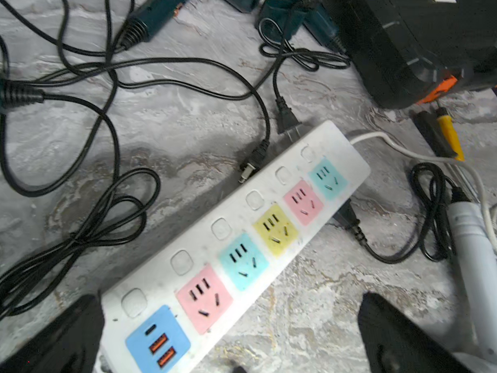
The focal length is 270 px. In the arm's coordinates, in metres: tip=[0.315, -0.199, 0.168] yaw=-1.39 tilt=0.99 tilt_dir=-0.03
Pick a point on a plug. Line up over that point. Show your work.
Plug: at (252, 163)
Spot straight below the gripper: (181, 312)
Gap right in the image ≈ 0.063 m
Gap up in the image ≈ 0.126 m
Image right, in the arm's axes = (cos(yaw), sin(yaw)) = (cos(-1.39), sin(-1.39)) = (0.180, -0.984)
Image up, in the arm's axes = (-sin(yaw), cos(yaw)) = (0.984, 0.180)
Move = gap right × image right + gap up × image up = 0.063 × (0.180, -0.984) + 0.126 × (0.984, 0.180) = (0.135, -0.039) m
Goal = tip + move = (0.315, -0.199) + (0.135, -0.039) = (0.450, -0.238) m
Distance to move = √(0.135² + (-0.039)²) = 0.141 m
Lined up already (within 0.02 m)? 0.141 ≥ 0.02, so no
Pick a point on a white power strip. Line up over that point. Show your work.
White power strip: at (171, 309)
Spot straight below the gripper: (181, 312)
Gap right in the image ≈ -0.008 m
Gap up in the image ≈ 0.002 m
Image right, in the arm's axes = (cos(yaw), sin(yaw)) = (cos(-1.39), sin(-1.39)) = (0.180, -0.984)
Image up, in the arm's axes = (-sin(yaw), cos(yaw)) = (0.984, 0.180)
Move = gap right × image right + gap up × image up = -0.008 × (0.180, -0.984) + 0.002 × (0.984, 0.180) = (0.001, 0.008) m
Goal = tip + move = (0.315, -0.199) + (0.001, 0.008) = (0.316, -0.191) m
Distance to move = √(0.001² + 0.008²) = 0.008 m
Lined up already (within 0.02 m)? 0.008 < 0.02, so yes
